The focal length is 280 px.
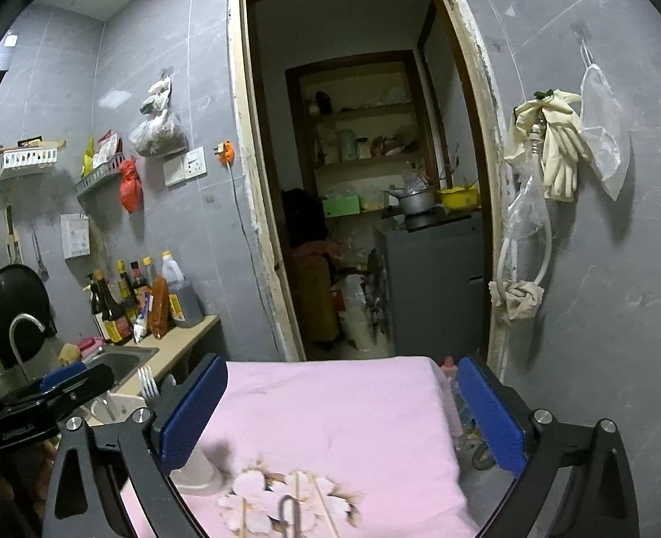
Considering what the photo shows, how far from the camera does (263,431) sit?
0.375 metres

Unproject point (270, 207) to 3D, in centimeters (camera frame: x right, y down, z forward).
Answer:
(-18.3, -18.6, 81.3)

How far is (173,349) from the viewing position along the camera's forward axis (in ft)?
2.226

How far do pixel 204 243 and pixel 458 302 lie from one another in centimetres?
105.1

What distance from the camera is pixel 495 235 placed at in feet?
2.379

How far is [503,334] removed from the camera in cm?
77.4

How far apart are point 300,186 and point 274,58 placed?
3.613 feet

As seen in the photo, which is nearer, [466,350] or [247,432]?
[247,432]

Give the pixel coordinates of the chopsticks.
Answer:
(243, 515)

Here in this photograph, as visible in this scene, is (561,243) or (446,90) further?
(446,90)

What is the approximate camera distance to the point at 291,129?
6.006 feet

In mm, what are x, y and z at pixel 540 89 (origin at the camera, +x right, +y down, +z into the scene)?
(541, -478, 448)

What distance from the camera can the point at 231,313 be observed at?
0.880 m

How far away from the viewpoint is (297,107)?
1.777m

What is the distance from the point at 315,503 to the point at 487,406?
11.72 inches

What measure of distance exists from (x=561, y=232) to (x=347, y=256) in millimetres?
1462

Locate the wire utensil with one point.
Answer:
(288, 521)

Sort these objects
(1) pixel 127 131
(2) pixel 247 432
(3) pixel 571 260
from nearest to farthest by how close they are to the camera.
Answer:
(2) pixel 247 432 < (3) pixel 571 260 < (1) pixel 127 131

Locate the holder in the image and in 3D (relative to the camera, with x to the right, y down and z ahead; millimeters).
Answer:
(194, 470), at (-175, 250, 250)

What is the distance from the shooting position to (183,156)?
73.9 cm
